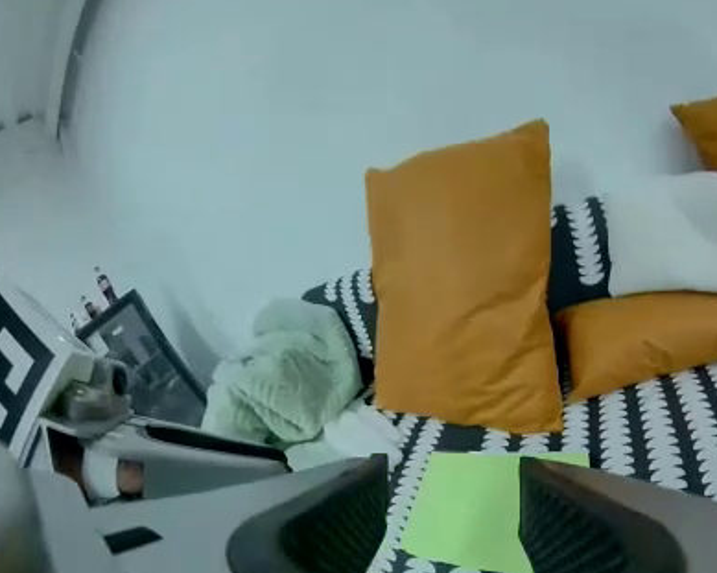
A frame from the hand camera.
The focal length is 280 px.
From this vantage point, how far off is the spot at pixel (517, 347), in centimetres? 35.0
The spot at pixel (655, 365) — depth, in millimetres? 252
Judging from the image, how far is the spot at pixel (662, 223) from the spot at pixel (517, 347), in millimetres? 309
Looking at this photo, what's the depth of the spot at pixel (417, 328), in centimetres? 44.5
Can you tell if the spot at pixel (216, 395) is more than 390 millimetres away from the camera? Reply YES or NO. YES.
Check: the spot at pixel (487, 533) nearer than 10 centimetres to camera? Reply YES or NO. NO.
